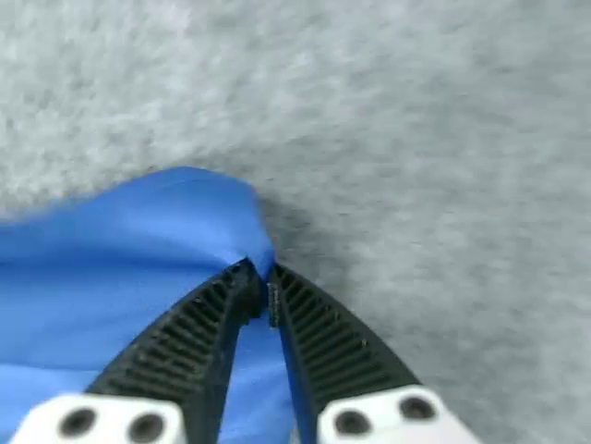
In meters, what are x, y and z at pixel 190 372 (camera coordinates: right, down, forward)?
(-0.021, 0.033, 0.088)

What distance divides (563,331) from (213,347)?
177mm

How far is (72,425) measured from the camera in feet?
0.242

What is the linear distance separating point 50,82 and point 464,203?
17.6 centimetres

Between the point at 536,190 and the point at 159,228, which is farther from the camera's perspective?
the point at 536,190

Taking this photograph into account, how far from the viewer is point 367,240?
182 mm

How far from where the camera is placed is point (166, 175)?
16.2cm

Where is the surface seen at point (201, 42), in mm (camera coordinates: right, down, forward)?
(-35, -68, 165)

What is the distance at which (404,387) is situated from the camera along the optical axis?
83 millimetres

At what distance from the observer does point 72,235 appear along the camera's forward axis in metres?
0.155

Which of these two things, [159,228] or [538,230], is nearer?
[159,228]

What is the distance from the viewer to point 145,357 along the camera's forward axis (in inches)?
3.50

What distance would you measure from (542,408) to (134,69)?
239mm

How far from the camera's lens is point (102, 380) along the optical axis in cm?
8.4

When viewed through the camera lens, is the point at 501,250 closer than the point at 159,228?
No

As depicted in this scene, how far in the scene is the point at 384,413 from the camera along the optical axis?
75 millimetres

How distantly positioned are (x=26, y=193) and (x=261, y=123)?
3.97 inches

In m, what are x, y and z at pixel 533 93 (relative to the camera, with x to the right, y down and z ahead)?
(0.101, -0.051, 0.175)

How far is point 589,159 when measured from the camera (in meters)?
0.182

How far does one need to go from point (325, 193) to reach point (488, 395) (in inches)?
4.90

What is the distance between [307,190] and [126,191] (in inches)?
2.81
